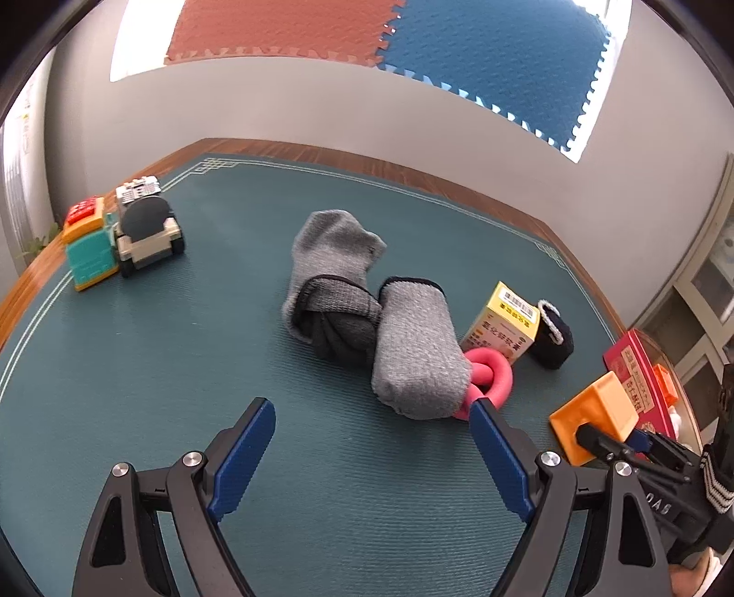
1. Which of point (x=168, y=125) and point (x=329, y=218) is at the greater distance from the camera?
1. point (x=168, y=125) 2. point (x=329, y=218)
1
2. Which is nearer to the camera, would you say: point (x=382, y=476) or point (x=343, y=100)?
1. point (x=382, y=476) 2. point (x=343, y=100)
1
3. What's nearer the camera in this picture, point (x=147, y=283) or point (x=298, y=419)?
1. point (x=298, y=419) 2. point (x=147, y=283)
1
